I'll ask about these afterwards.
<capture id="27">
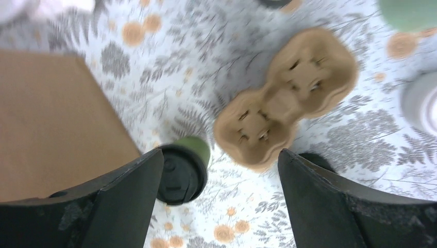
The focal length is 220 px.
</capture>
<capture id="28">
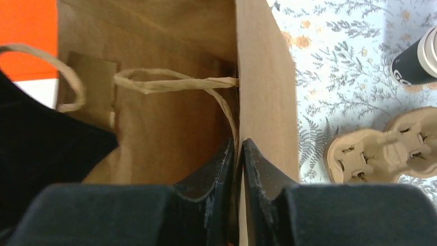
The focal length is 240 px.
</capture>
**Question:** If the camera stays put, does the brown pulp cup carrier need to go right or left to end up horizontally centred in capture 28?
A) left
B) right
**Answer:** A

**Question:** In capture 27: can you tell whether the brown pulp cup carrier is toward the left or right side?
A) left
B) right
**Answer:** B

